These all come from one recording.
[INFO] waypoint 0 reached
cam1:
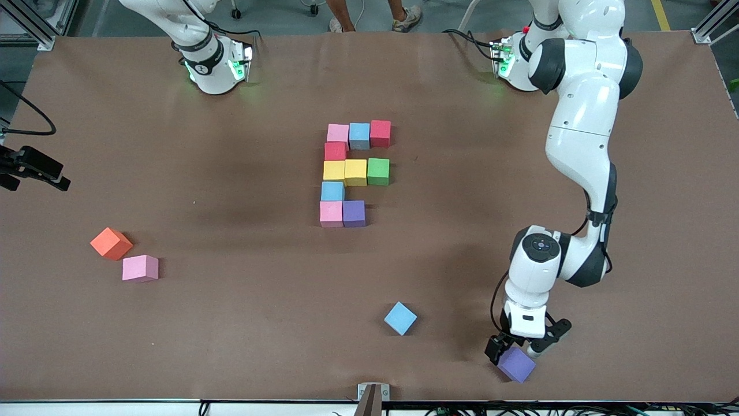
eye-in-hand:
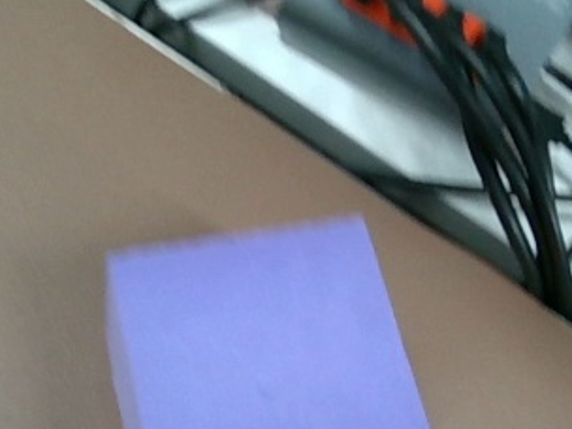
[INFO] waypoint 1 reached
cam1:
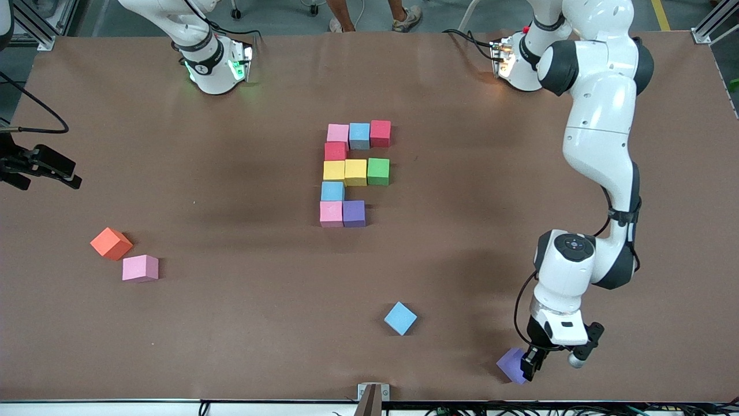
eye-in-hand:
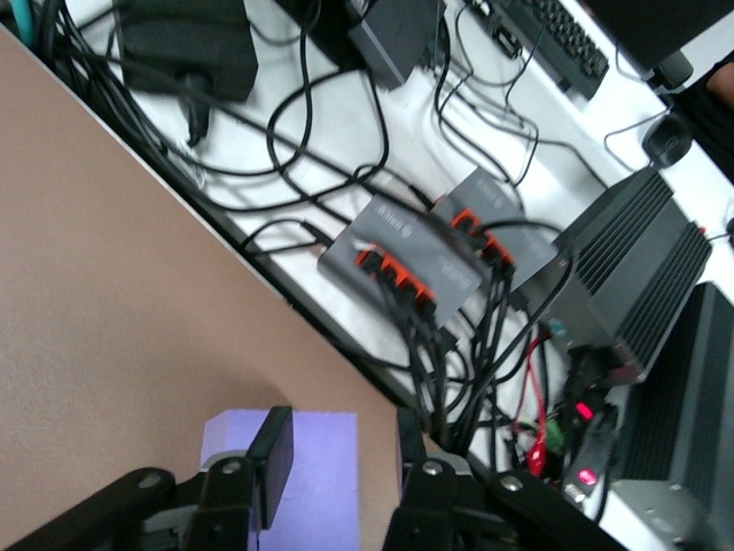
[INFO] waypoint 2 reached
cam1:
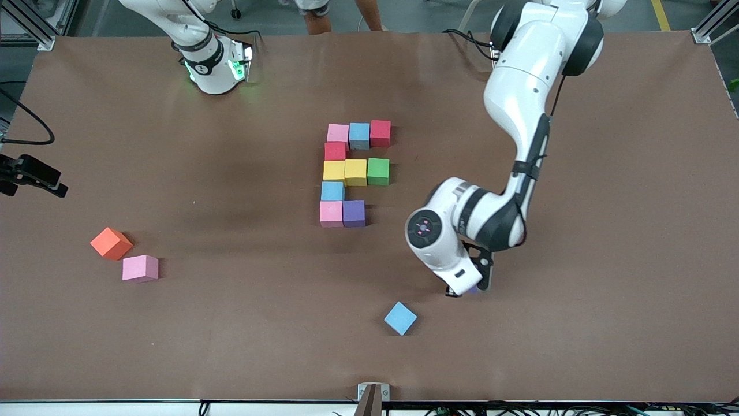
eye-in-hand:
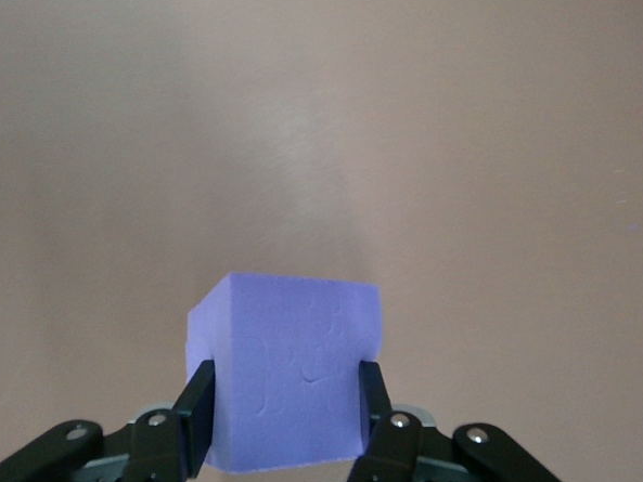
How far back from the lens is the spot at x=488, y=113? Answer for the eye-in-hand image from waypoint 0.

204 mm.

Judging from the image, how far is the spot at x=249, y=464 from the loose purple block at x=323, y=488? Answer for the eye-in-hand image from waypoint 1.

83 mm.

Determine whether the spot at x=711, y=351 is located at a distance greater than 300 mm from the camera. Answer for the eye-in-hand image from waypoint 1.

Yes.

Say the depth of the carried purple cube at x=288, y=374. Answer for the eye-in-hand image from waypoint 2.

136 mm.

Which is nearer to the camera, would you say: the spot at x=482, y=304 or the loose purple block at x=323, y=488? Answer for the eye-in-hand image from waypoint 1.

The loose purple block at x=323, y=488.

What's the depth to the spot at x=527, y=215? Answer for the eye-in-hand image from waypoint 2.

257 mm.

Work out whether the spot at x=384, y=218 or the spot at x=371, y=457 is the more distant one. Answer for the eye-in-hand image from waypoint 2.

The spot at x=384, y=218.

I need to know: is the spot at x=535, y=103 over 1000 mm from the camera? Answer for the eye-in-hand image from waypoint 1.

No.

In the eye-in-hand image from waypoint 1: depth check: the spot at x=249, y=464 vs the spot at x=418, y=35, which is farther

The spot at x=418, y=35.

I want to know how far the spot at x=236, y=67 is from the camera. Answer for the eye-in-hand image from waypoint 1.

301 mm.

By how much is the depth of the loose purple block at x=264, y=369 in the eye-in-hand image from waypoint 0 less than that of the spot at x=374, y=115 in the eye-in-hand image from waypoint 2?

118 mm.

